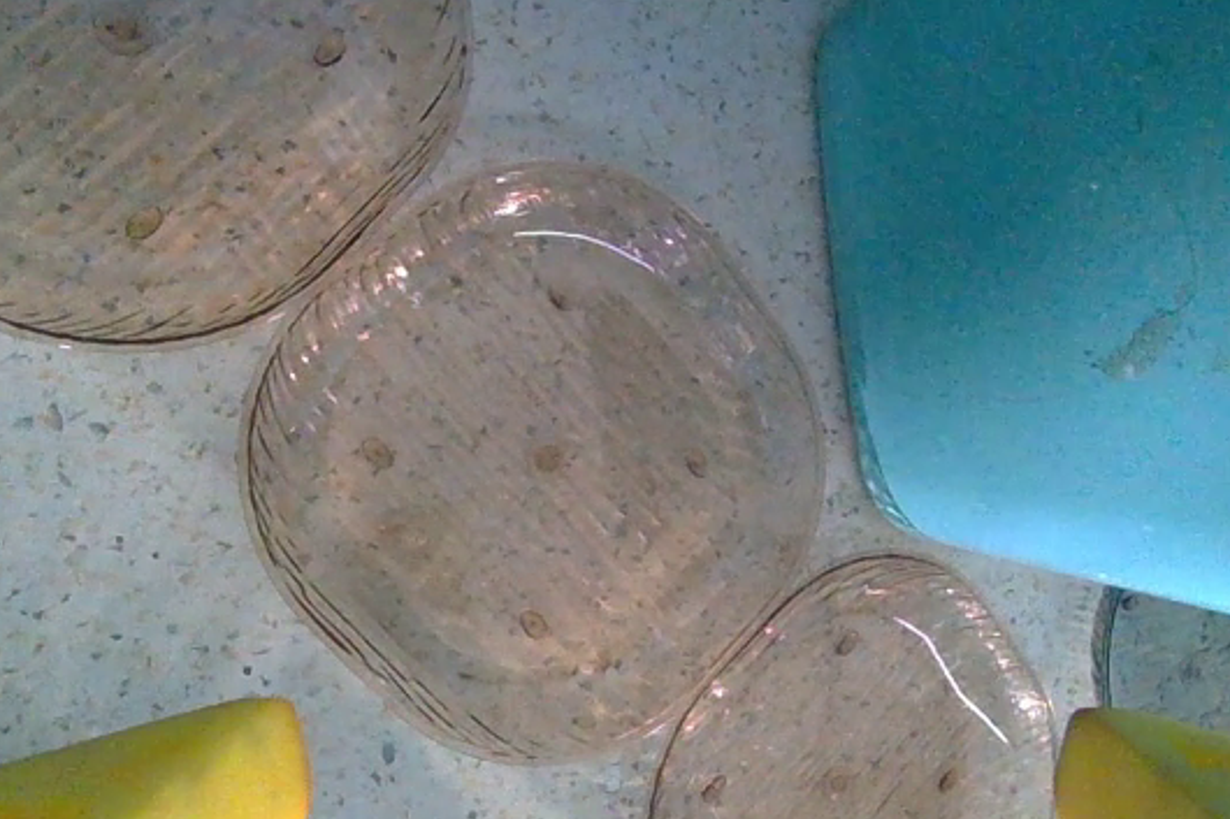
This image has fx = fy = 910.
Could you tell me whether the round plate seen at (x=534, y=435) would fit into a gap 300mm wide? Format: JSON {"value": true}
